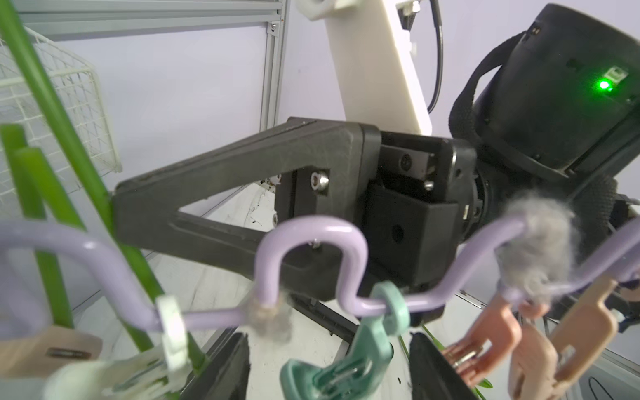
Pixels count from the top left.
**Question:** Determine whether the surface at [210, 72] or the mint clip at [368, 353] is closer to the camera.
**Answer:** The mint clip at [368, 353].

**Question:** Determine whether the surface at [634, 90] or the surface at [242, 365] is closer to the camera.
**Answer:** The surface at [242, 365].

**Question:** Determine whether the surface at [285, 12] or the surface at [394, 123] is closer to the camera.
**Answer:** The surface at [394, 123].

